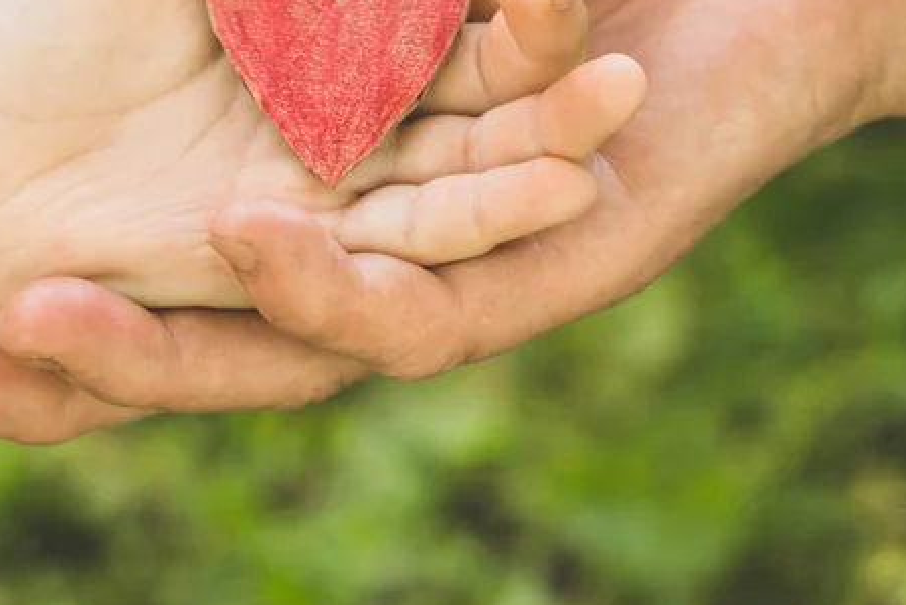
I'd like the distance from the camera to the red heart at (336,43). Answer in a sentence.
It's 40.5 cm away.

